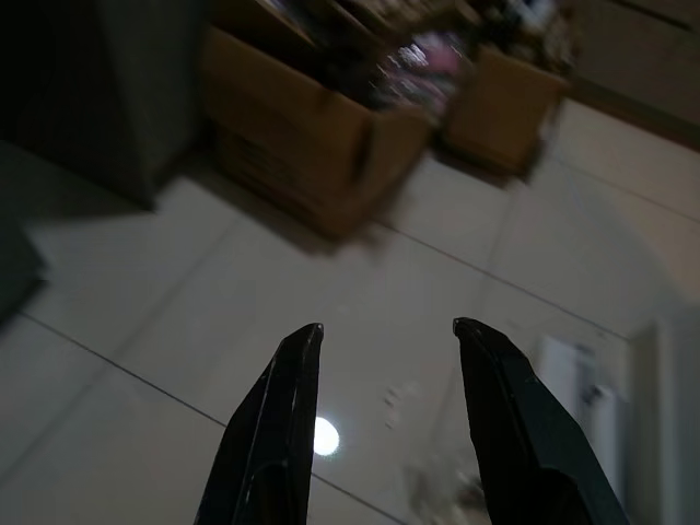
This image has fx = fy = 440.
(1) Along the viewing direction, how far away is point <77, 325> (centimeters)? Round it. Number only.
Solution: 80
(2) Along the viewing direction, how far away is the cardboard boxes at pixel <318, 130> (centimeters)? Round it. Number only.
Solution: 80
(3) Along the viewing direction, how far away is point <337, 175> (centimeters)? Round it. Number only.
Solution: 83
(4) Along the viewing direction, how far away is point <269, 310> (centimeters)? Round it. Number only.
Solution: 87
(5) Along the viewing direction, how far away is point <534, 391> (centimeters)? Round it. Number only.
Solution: 8
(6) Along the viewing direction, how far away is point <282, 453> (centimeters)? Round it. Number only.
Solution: 7
